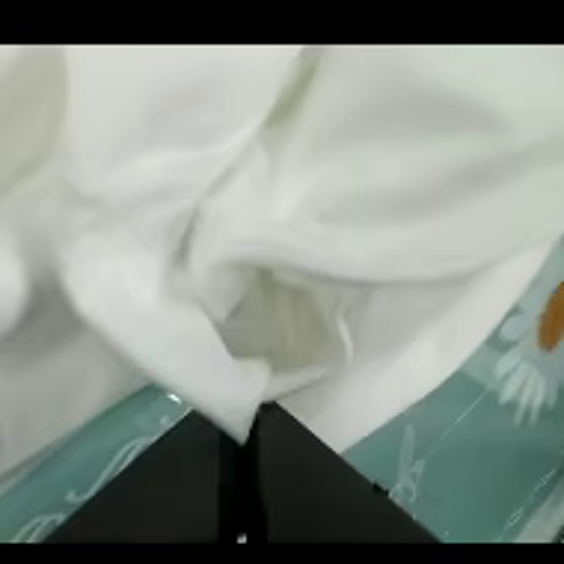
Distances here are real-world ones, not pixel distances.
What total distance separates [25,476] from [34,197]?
82 millimetres

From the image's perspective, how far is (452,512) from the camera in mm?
382

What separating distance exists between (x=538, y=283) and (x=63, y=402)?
28.0 centimetres

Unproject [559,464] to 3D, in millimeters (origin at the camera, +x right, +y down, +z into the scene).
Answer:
(183, 121, 475)

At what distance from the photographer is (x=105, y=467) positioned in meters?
0.220

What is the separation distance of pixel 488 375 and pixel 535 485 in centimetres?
12.2

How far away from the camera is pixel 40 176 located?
6.92 inches

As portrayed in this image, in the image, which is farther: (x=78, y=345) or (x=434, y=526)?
(x=434, y=526)

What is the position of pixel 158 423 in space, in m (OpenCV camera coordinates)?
(-0.040, 0.046, 0.230)

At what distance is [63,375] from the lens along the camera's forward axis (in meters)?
0.199

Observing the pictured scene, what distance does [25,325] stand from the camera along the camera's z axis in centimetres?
18.5

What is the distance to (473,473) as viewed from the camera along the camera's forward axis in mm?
389

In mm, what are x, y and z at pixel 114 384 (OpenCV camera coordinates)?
(-51, 31, 212)

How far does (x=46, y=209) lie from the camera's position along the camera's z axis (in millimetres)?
177

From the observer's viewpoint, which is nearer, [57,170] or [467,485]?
[57,170]

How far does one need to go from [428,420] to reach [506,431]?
88mm

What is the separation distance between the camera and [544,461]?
18.01 inches

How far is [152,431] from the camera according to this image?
0.752ft

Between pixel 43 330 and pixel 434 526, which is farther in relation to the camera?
pixel 434 526

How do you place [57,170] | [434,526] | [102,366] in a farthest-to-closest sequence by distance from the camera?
[434,526], [102,366], [57,170]

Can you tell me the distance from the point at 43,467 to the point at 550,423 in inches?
13.54

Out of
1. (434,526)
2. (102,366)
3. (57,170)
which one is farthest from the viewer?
(434,526)

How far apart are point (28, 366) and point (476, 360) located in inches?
9.49
